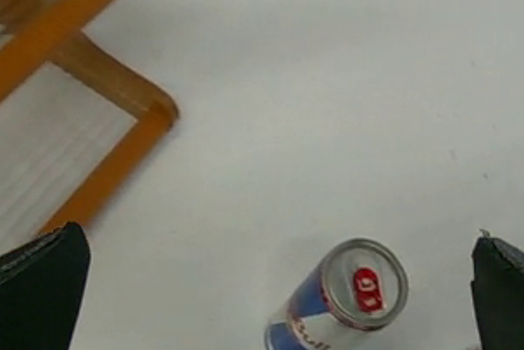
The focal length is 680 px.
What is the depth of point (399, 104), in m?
0.623
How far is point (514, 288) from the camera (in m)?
0.120
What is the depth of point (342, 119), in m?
0.595
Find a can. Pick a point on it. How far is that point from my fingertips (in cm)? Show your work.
Where the fingertips would meet: pixel (277, 248), depth ≈ 14.9 cm
Can: pixel (350, 297), depth ≈ 37.1 cm
Forward = object depth - fingertip depth = 37.1 - 14.9 = 22.2 cm
Right of the fingertips ≈ 3.1 cm
Down from the fingertips ≈ 5.3 cm
Total distance = √(forward² + right² + down²) = √(22.2² + 3.1² + 5.3²) = 23.0 cm
